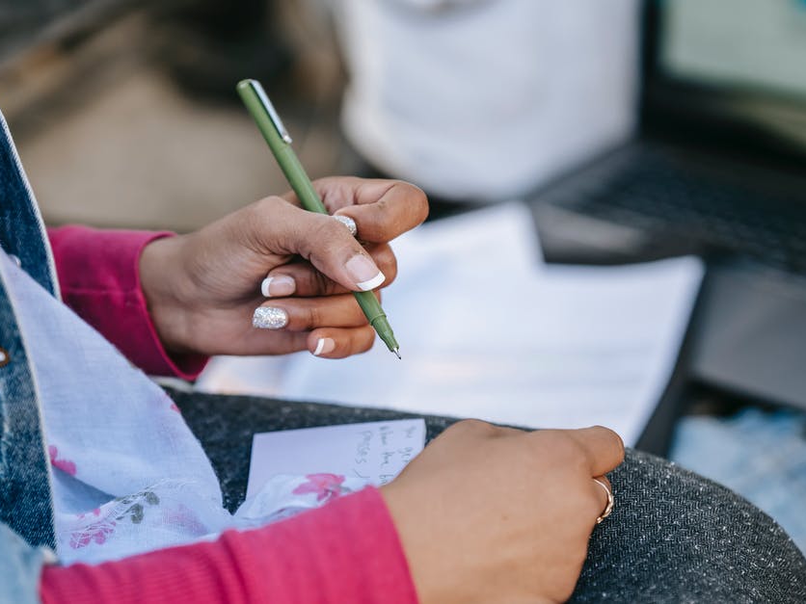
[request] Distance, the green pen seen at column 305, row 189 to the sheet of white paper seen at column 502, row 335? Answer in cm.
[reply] 28.7 cm
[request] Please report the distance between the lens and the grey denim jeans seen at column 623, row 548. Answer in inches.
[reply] 22.2 in
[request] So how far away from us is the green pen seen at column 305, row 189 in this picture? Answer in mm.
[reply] 650 mm
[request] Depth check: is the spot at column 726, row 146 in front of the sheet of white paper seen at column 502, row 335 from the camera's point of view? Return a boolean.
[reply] false
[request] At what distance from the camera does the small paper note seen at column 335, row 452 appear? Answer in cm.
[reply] 62.5 cm
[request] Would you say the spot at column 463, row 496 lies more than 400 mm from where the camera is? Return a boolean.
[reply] true
